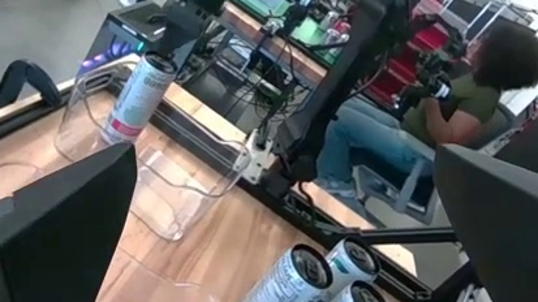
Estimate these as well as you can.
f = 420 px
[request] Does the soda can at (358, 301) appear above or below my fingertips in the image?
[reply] Below
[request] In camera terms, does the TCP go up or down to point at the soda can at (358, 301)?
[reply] Down
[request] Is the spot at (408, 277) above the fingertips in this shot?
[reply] No
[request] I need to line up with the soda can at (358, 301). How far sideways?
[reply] Right: 4.0 in
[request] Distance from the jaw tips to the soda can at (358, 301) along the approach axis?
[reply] 9.5 in
